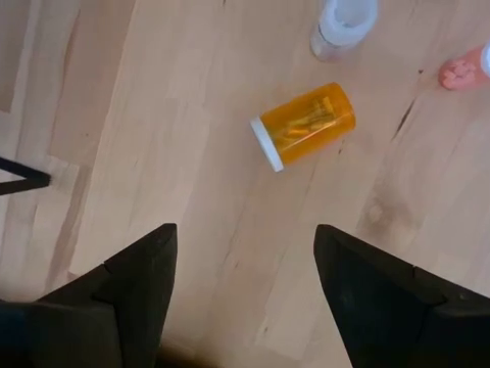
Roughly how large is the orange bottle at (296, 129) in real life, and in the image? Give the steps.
Physical span ≈ 6.9 cm
Endpoints: (261, 148), (349, 102)
Span in the image = sqrt((349 - 261)^2 + (148 - 102)^2) = 99 px
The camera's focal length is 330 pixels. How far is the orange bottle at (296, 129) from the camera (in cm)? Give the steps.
Distance from the camera = focal length * physical span / span in the image = 330 * 6.9 / 99 = 23.0 cm
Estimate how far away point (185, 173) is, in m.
0.29
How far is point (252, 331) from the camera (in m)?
0.30
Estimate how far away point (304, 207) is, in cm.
27.9
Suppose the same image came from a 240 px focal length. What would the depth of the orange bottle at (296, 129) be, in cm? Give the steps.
Distance from the camera = focal length * physical span / span in the image = 240 * 6.9 / 99 = 16.7 cm
